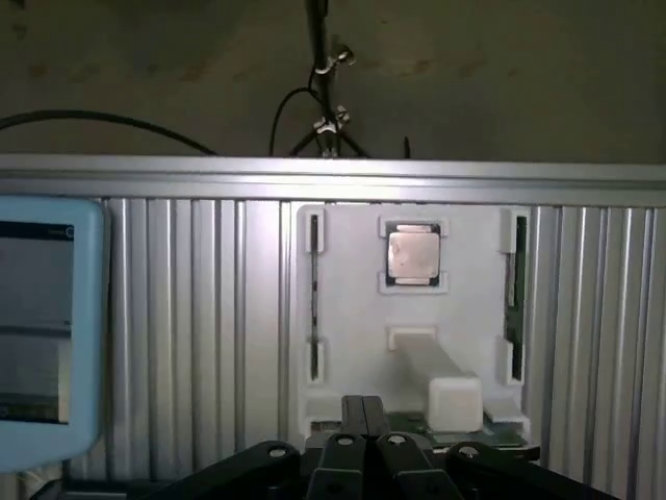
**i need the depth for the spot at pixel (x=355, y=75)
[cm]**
121.3 centimetres

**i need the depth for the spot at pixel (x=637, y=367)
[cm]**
36.4 centimetres

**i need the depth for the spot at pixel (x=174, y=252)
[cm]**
36.3 centimetres

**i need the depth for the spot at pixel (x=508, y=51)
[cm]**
120.8 centimetres

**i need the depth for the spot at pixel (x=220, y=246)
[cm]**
36.3 centimetres

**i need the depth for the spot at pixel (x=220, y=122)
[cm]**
121.4 centimetres

